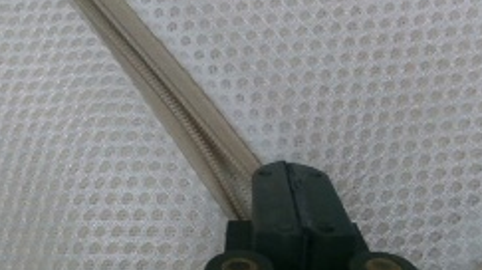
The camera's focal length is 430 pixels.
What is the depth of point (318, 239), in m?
0.075
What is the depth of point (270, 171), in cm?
9.2
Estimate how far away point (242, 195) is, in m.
0.103
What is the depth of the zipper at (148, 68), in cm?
12.2
